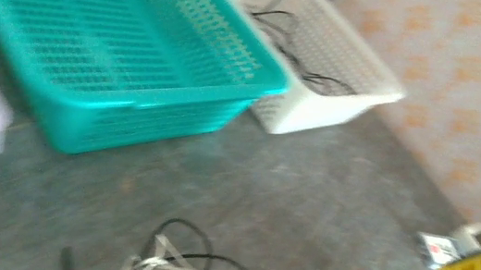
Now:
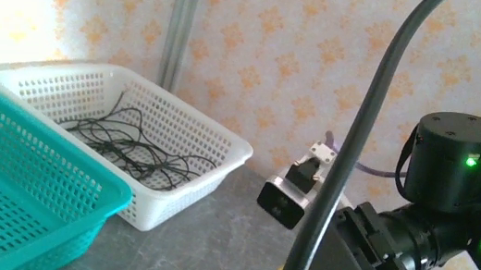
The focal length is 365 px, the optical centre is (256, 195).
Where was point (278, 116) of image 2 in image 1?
[433, 71]
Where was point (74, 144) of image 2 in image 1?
[242, 16]
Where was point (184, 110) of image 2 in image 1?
[342, 29]
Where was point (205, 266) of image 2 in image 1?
[321, 190]
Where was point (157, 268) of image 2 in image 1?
[278, 173]
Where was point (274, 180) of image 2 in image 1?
moved
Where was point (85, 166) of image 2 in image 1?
[248, 41]
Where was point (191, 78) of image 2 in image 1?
[350, 3]
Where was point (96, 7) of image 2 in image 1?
out of view
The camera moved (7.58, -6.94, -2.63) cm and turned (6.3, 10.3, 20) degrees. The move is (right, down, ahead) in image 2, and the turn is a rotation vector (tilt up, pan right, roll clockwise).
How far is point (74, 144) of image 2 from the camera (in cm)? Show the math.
Match in image 1: (242, 16)
Lens distortion: small
Corrected for the turn = (242, 16) rotated by (-6.3, -10.3, -20) degrees = (125, 84)
Shift in y = 84 - 144 = -60 px
Pixels from centre = 84 - 195 = -111 px
Depth = (focal length * move down - pixels from centre * move ahead) / shift = (365 * (-6.94) - (-111) * (-2.63)) / (-60) = (-2533.1 - 291.93) / (-60) = -2825.03 / (-60) = 47.1 cm
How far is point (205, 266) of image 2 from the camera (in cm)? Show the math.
Match in image 1: (321, 190)
Lens distortion: small
Corrected for the turn = (321, 190) rotated by (-6.3, -10.3, -20) degrees = (257, 219)
Shift in x = 257 - 205 = 52 px
Pixels from centre = 257 - 256 = 1 px
Depth = (focal length * move right - pixels from centre * move ahead) / shift = (365 * 7.58 - 1 * (-2.63)) / 52 = (2766.7 - (-2.63)) / 52 = 2769.33 / 52 = 53.3 cm
